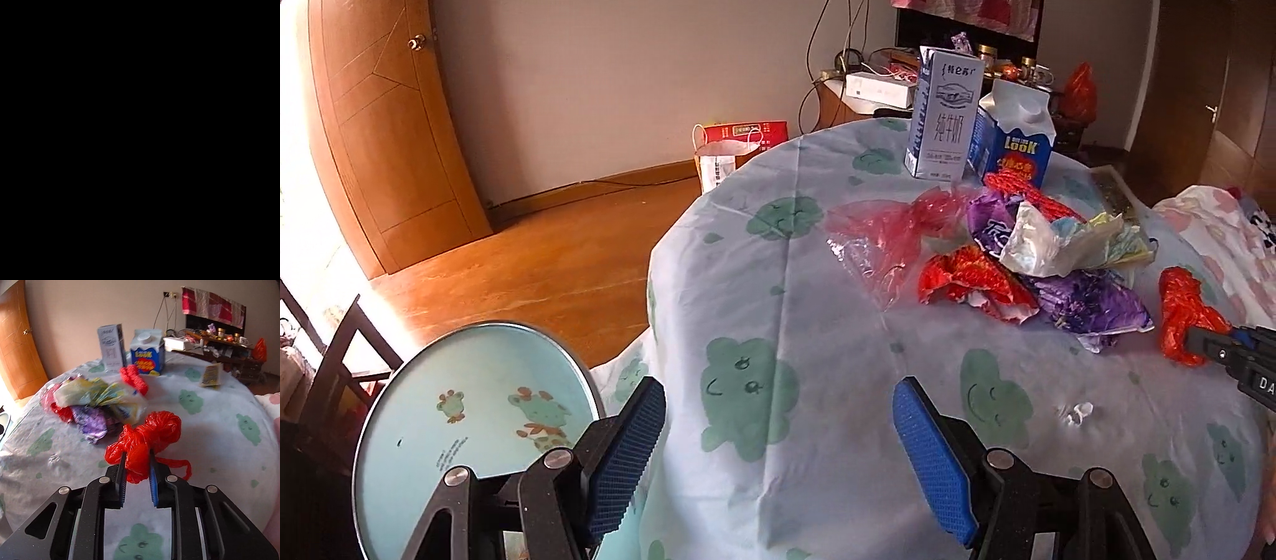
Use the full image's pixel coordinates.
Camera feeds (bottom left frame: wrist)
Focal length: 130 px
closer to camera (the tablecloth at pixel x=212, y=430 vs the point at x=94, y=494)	the point at x=94, y=494
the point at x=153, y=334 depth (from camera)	10.4 inches
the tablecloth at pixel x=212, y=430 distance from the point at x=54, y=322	76.2 inches
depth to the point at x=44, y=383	60.5 inches
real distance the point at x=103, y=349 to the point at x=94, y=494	13.1 inches
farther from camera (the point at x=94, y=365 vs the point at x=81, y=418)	the point at x=94, y=365
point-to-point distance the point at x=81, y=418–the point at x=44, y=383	77.6 inches
